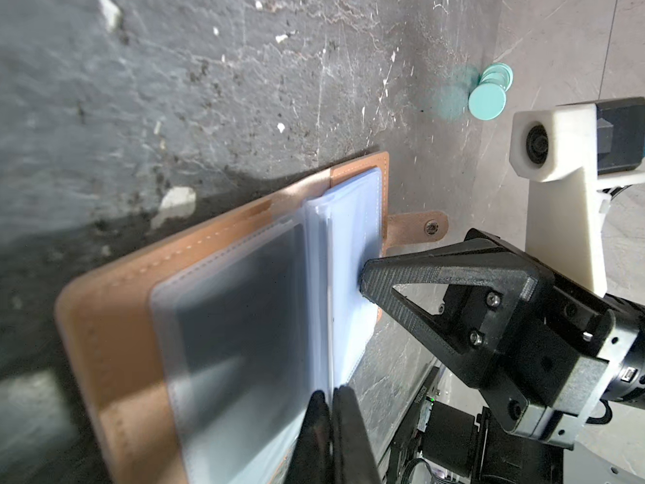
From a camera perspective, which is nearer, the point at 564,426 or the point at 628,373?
the point at 564,426

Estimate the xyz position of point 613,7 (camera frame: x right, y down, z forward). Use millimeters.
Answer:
(504, -379, 529)

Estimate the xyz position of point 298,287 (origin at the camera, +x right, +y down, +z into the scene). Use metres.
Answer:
(-0.008, 0.015, 0.122)

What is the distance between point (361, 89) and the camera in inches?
6.11

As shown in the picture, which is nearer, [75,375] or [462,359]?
[75,375]

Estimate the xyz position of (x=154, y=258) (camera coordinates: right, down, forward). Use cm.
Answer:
(-3.6, 0.3, 7.2)

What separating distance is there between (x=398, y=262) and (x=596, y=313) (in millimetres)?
86

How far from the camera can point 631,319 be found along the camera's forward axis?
0.139 meters

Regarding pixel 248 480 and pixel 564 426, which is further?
pixel 564 426

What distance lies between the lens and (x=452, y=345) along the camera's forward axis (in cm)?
17.2

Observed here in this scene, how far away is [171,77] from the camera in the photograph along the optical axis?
0.075 metres

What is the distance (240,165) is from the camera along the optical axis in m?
0.099

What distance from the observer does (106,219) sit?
6.9 cm

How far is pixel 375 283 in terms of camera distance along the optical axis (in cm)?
16.7

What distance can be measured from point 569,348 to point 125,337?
6.66 inches

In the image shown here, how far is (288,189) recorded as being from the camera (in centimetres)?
11.4

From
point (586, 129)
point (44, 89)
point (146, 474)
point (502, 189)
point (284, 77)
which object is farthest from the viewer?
point (502, 189)

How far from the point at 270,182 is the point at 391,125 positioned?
4.54 inches

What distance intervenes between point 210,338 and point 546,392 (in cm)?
14.9

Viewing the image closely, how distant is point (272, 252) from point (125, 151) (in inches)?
1.92

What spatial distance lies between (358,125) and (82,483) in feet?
0.493

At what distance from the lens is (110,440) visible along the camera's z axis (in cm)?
7.0

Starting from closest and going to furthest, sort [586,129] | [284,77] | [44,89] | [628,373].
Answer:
[44,89]
[284,77]
[586,129]
[628,373]
